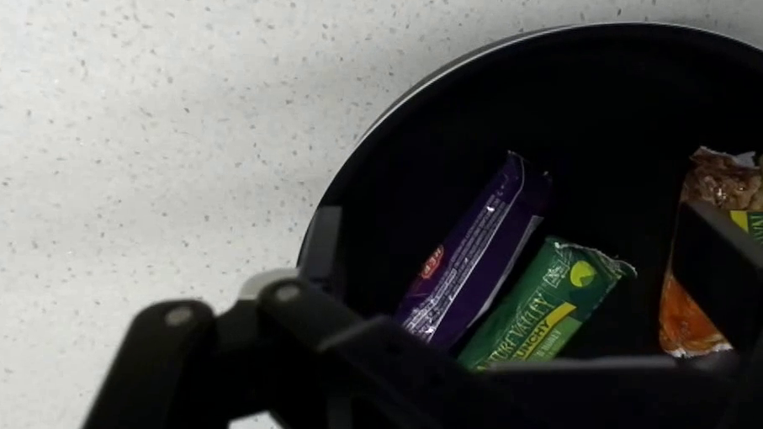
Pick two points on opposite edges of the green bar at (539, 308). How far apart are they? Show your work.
Actual size ≈ 4.1 cm
Edges: (512, 288), (573, 334)
Size in the image = sqrt((573 - 512)^2 + (334 - 288)^2) = 76 px
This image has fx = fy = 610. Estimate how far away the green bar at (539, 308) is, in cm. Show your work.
Depth = focal length * actual size / size in the image = 610 * 4.1 / 76 = 32.9 cm
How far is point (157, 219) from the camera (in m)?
0.330
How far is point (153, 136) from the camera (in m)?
0.312
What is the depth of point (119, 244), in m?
0.335
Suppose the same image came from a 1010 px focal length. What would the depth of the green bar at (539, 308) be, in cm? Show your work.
Depth = focal length * actual size / size in the image = 1010 * 4.1 / 76 = 54.5 cm
